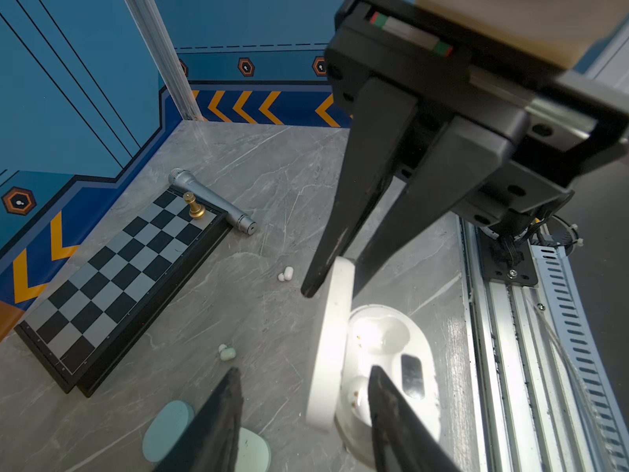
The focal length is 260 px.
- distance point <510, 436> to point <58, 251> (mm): 773
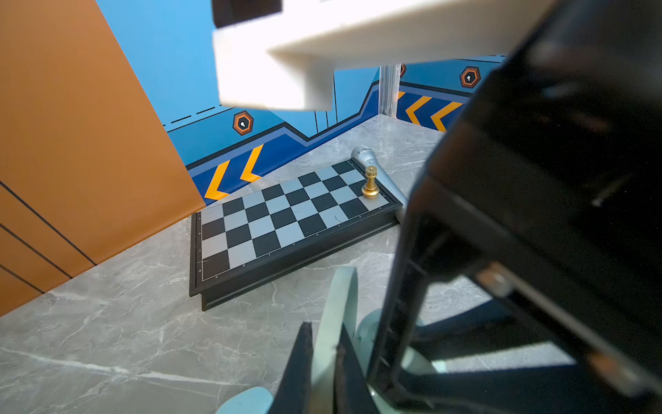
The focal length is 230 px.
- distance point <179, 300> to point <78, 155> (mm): 251
